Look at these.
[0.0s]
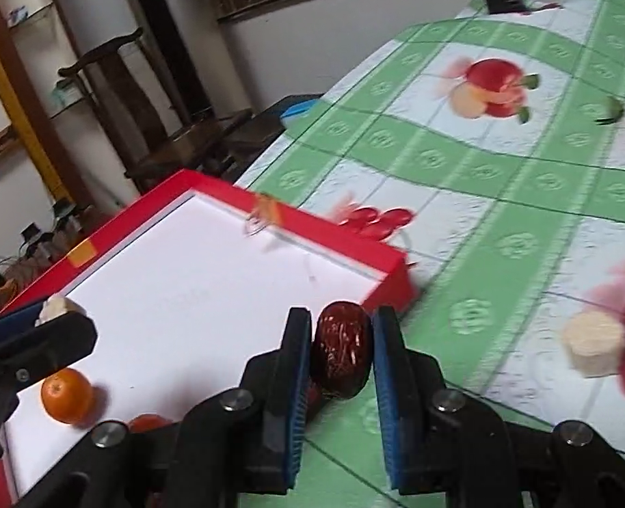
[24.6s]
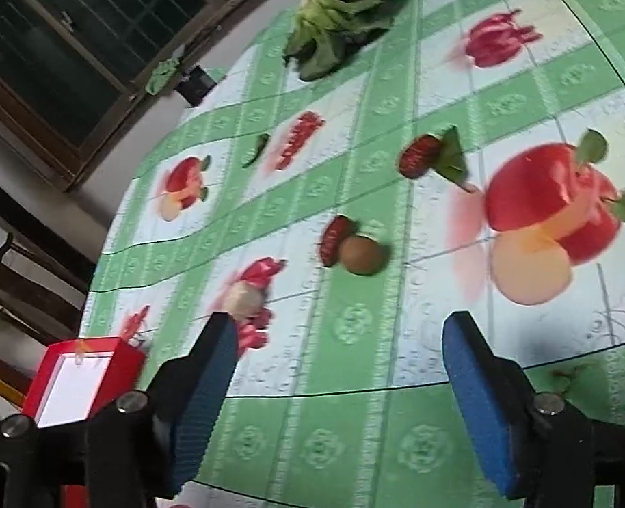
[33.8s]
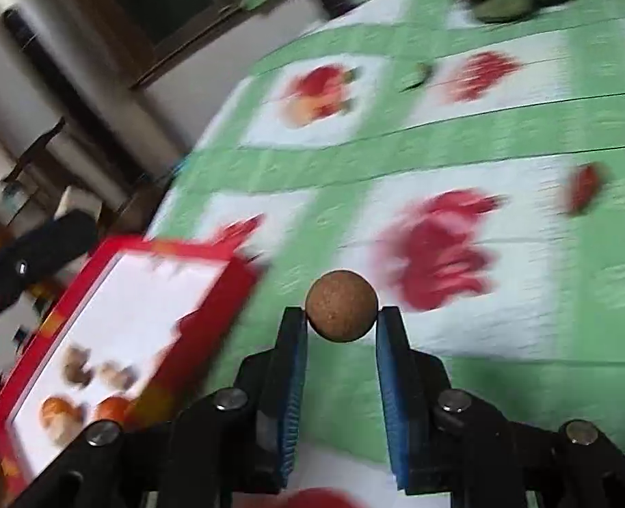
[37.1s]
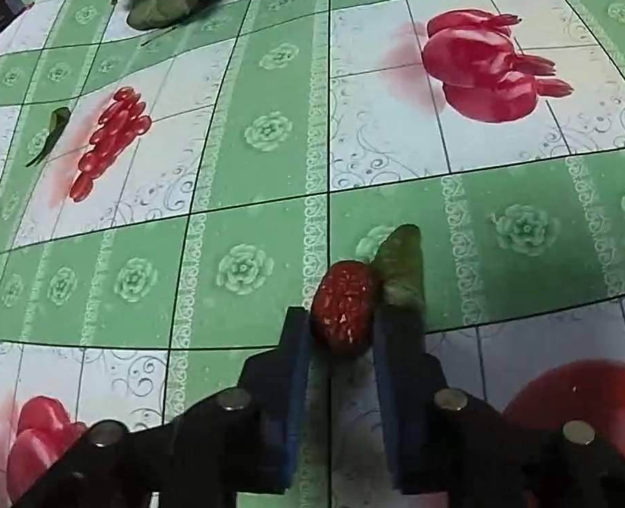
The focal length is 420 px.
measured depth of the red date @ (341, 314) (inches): 4.8
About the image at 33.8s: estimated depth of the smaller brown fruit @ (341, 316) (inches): 4.7
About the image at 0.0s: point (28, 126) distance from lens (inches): 58.5
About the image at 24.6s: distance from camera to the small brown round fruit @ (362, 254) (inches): 8.5
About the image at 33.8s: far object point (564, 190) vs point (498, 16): point (498, 16)
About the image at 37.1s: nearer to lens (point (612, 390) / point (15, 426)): point (612, 390)
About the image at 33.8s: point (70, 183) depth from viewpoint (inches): 62.1
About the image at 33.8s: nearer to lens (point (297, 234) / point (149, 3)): point (297, 234)
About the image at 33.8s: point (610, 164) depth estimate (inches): 7.4
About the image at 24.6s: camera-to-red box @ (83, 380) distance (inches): 16.6
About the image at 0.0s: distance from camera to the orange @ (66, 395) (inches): 7.7
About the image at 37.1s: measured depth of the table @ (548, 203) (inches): 5.1
